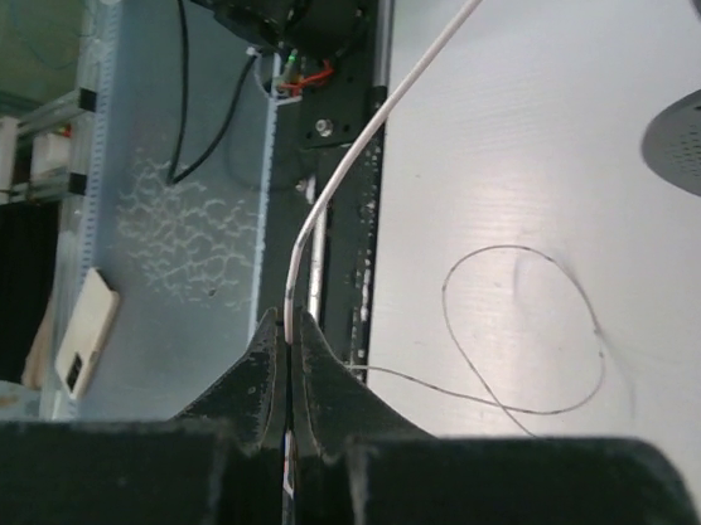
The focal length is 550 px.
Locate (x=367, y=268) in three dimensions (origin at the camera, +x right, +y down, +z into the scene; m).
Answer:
(0.012, 0.005, 0.417)

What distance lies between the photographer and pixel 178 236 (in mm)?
576

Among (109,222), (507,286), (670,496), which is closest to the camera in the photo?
(670,496)

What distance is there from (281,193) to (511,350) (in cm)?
23.9

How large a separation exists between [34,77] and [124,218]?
68.37 inches

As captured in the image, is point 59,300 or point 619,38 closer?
point 619,38

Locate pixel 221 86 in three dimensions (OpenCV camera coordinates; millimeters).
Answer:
(-135, -184, 554)

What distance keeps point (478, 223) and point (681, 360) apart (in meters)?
0.14

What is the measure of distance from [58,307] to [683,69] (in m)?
0.77

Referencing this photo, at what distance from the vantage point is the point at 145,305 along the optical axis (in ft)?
1.98

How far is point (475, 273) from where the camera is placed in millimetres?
364

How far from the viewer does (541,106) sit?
0.35 meters

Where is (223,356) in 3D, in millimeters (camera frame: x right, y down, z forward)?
(-121, 90, 507)

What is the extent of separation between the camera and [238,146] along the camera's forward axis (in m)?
0.53

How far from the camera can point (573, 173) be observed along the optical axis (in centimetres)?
33.2

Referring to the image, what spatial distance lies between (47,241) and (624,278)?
0.90 m

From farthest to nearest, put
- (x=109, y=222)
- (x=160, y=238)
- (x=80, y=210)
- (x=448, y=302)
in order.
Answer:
(x=80, y=210), (x=109, y=222), (x=160, y=238), (x=448, y=302)

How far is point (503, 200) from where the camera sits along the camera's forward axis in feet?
1.17

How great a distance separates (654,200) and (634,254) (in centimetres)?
3.0

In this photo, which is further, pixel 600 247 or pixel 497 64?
pixel 497 64

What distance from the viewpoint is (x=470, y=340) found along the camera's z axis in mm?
360

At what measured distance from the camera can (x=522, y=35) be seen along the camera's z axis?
36.1 centimetres

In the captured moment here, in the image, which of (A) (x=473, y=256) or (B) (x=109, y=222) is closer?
(A) (x=473, y=256)
